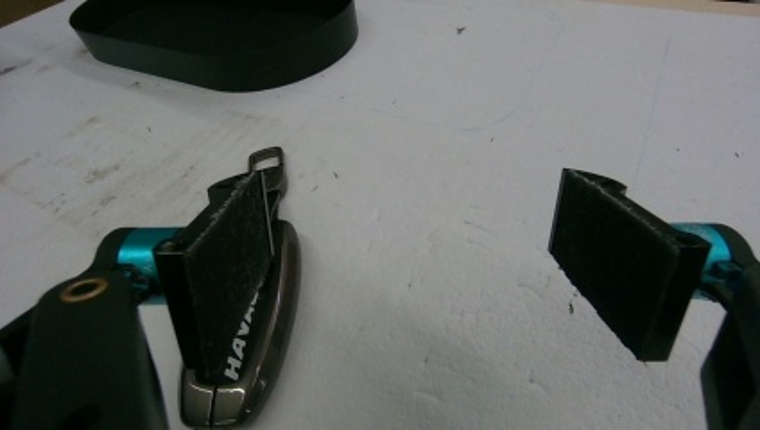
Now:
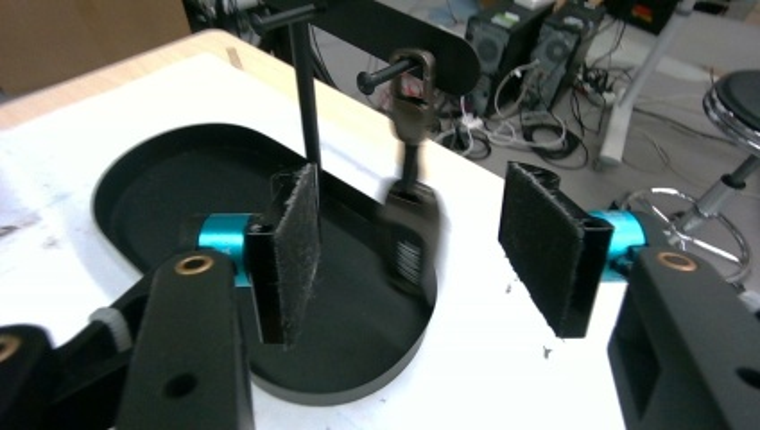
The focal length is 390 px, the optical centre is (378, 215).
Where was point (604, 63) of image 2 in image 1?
out of view
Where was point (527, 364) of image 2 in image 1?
[444, 39]
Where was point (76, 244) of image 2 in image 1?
[64, 65]
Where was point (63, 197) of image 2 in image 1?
[49, 49]
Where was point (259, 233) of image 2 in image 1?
on the gripper
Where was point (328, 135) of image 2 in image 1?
out of view
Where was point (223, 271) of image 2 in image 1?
on the gripper
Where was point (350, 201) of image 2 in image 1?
out of view
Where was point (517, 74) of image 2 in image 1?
out of view
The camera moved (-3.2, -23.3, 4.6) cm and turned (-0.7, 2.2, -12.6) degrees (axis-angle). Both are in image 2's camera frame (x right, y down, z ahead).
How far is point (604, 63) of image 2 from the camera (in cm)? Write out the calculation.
Match in image 1: out of view, so can't triangulate
Estimated depth ≈ 189.7 cm
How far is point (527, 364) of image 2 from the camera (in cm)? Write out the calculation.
Match in image 1: (444, 39)
Lens distortion: small
Corrected for the turn = (444, 39) rotated by (0.7, -2.2, 12.6) degrees = (466, 52)
Disparity in y = 52 − 364 = -312 px
Pixels from centre = 52 − 215 = -163 px
Depth = (focal length × move down − pixels from centre × move ahead) / disparity = (390 × (-23.3) − (-163) × 4.6) / (-312) = (-9087 − (-749.8)) / (-312) = -8337.2 / (-312) = 26.7 cm
